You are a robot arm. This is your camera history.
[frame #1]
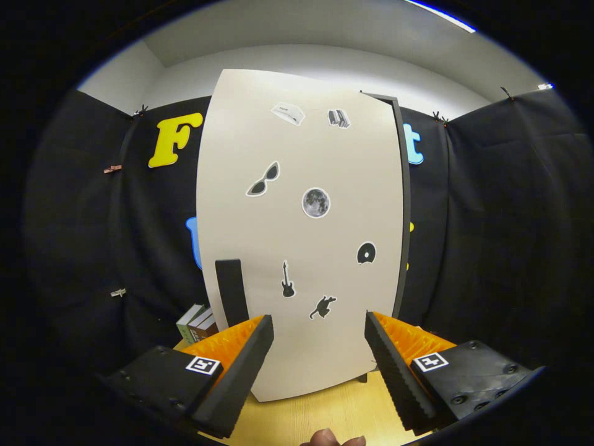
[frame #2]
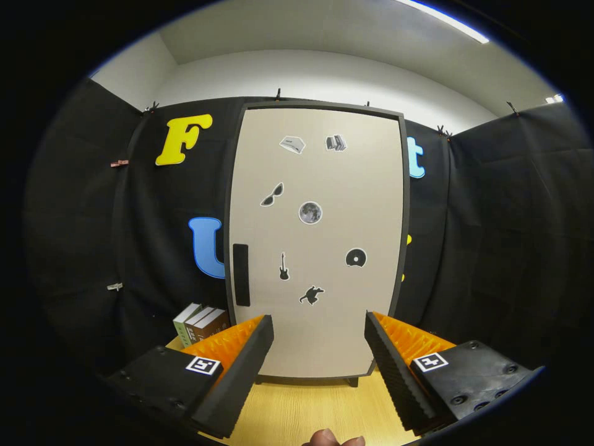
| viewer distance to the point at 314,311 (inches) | 16.1 |
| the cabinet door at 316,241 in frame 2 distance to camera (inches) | 15.7 |
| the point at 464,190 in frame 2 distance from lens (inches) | 33.0 |
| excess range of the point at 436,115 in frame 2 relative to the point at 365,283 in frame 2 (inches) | 21.1 |
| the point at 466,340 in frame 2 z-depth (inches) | 25.9 |
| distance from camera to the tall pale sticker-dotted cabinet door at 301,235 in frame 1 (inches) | 11.9 |
